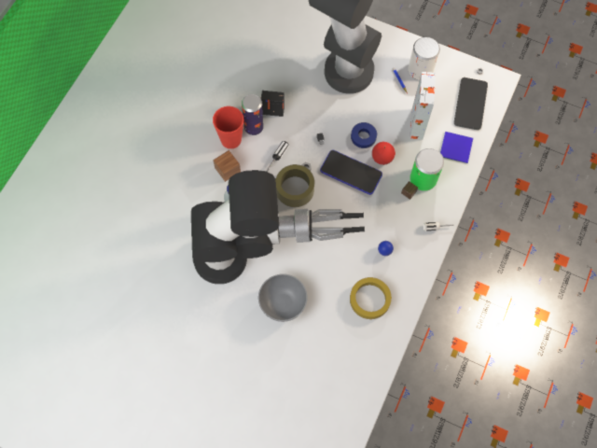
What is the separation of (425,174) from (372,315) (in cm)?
38.4

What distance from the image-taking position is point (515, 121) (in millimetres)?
3208

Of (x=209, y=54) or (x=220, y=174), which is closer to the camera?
(x=220, y=174)

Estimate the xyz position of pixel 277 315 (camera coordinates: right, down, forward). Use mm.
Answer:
(-52, 227, 1963)

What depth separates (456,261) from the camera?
2.975 meters

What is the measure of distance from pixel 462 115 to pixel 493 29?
1366 mm

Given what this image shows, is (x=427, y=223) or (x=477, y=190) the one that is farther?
(x=477, y=190)

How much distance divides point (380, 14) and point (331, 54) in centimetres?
128.3

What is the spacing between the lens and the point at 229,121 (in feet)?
6.984

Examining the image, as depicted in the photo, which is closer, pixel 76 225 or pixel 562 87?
pixel 76 225

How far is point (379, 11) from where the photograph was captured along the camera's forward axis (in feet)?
11.198

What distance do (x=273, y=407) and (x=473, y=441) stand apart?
1.116 metres

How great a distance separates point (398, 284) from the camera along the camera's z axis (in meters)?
2.004

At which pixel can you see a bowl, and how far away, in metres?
(283, 298), 1.983 metres

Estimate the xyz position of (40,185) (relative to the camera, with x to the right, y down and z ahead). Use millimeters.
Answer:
(-689, -103, 2104)

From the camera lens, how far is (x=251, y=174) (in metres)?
1.693

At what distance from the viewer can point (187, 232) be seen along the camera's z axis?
205.4 centimetres

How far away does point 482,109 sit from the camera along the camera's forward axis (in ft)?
7.188
